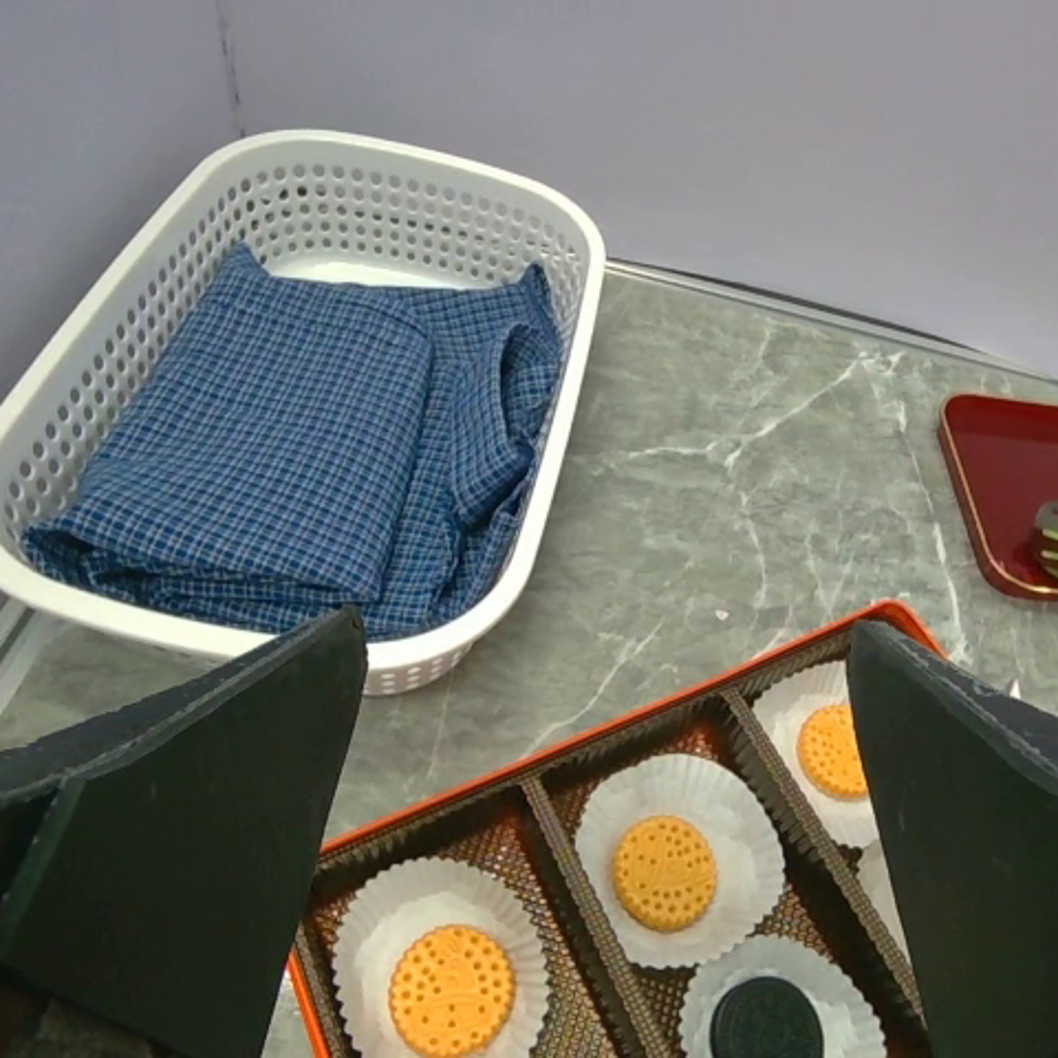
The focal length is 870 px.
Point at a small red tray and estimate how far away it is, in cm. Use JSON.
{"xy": [1017, 452], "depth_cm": 61.4}
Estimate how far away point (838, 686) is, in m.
0.459
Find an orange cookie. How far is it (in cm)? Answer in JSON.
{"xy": [452, 981], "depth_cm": 34.2}
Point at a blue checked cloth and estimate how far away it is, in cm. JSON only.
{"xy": [325, 450], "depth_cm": 43.9}
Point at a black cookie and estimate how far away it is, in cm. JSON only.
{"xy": [765, 1019], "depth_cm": 35.4}
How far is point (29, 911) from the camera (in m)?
0.070
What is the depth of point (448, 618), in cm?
42.6
